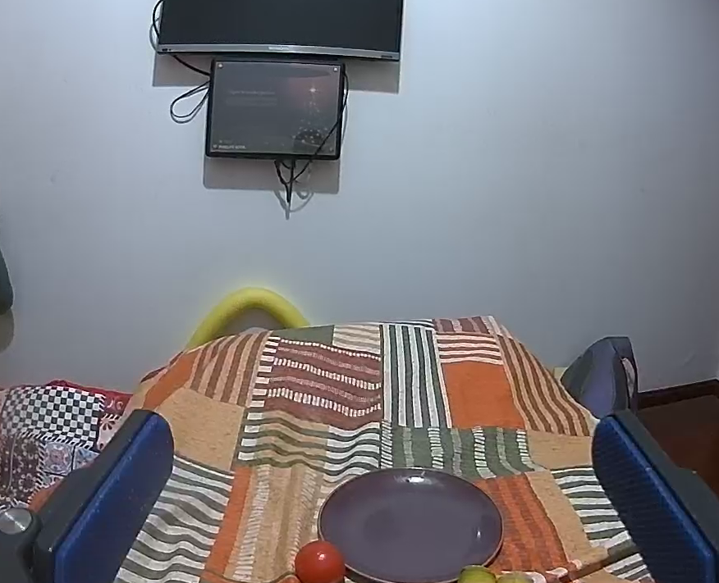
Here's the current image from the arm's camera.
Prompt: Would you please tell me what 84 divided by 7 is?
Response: 84 divided by 7 is 12.

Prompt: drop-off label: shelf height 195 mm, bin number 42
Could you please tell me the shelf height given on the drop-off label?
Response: The shelf height given on the label is 195 mm.

Prompt: How far back from the lens is the empty purple plate at (410, 526) (m)?
Response: 0.50 m

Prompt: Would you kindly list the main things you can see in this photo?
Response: I can see a plate, a round red item, part of a green item, a patchwork cloth, two screens on the wall with cables, a yellow curved object, a dark bag-like object and the two gripper fingers.

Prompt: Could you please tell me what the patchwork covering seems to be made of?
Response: Woven fabric, perhaps cotton

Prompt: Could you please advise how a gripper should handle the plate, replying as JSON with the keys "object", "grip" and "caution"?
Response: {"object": "plate", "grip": "hold the rim gently but firmly and keep it level", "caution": "avoid squeezing hard or dropping it, as it may break"}

